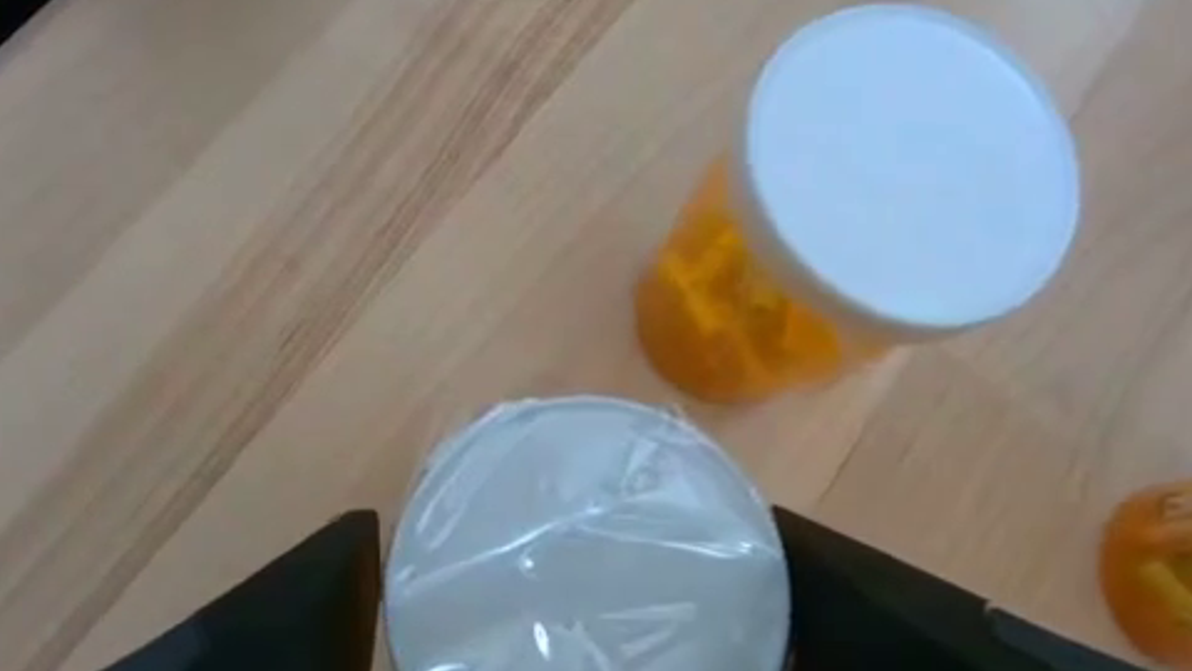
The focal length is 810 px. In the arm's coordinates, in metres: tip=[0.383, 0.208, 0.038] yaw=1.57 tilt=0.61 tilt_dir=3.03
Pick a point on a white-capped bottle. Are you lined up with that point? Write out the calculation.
White-capped bottle: pixel (589, 597)
Going straight down, the gripper lands at: (572, 551)
Gap right in the picture ≈ -0.001 m
Gap up in the picture ≈ -0.007 m
Picture right, in the arm's axes = (cos(yaw), sin(yaw)) = (cos(1.57), sin(1.57)) = (0.001, 1.000)
Picture up, in the arm's axes = (-sin(yaw), cos(yaw)) = (-1.000, 0.001)
Move = gap right × picture right + gap up × picture up = -0.001 × (0.001, 1.000) + (-0.007) × (-1.000, 0.001) = (0.007, -0.001) m
Target = tip + move = (0.383, 0.208) + (0.007, -0.001) = (0.390, 0.207) m
Length of the move = √(0.007² + (-0.001)²) = 0.007 m
Lined up (within 0.02 m)? 0.007 < 0.02, so yes
